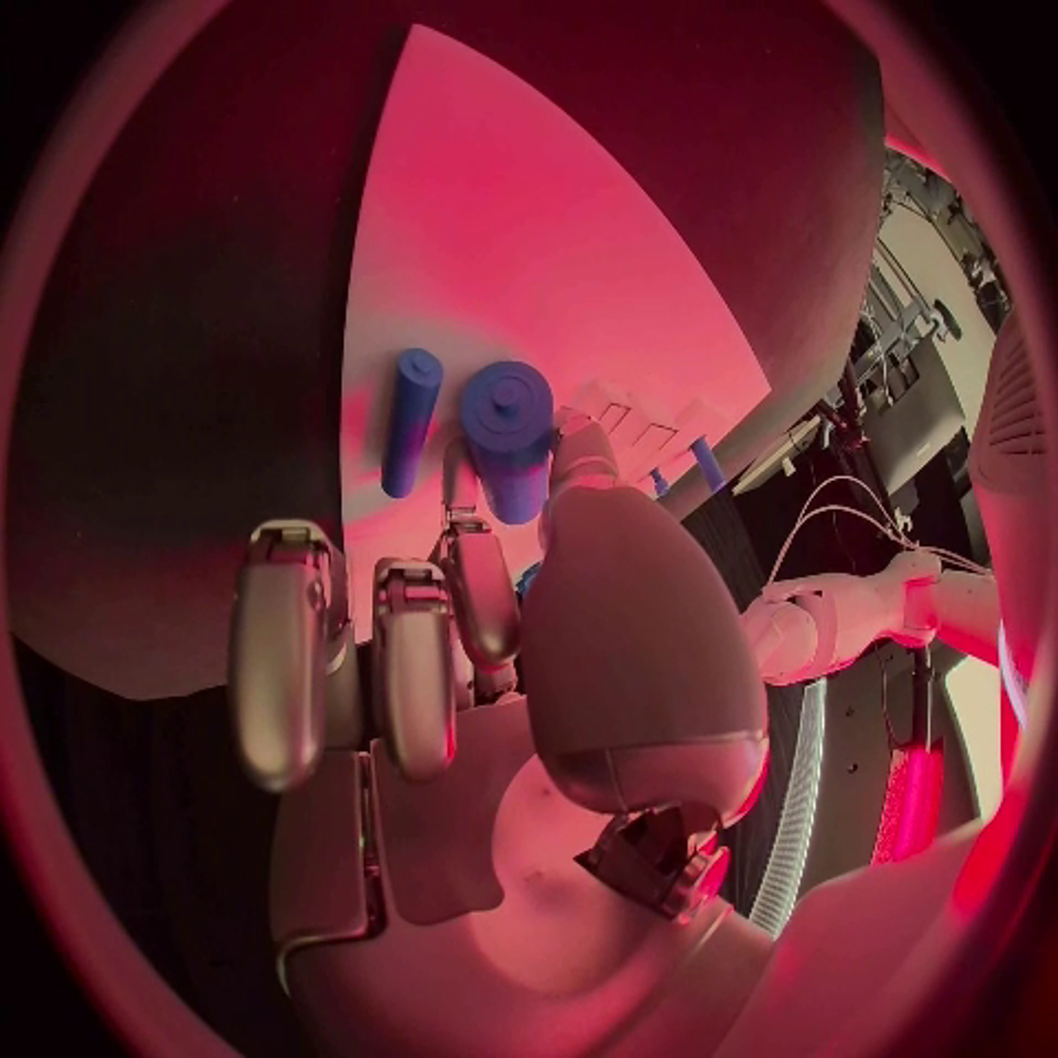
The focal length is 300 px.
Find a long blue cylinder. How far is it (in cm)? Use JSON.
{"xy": [419, 373], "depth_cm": 7.8}
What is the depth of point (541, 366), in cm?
11.3
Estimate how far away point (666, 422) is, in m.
0.161
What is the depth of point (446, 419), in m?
0.113
